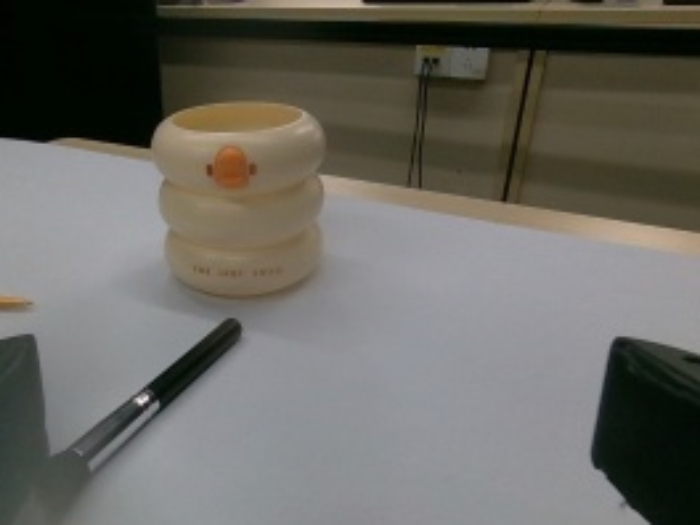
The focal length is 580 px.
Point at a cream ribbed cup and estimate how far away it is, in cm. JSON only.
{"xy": [237, 152], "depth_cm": 30.1}
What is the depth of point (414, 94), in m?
1.471
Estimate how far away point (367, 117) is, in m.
1.556
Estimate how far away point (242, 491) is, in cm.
22.5
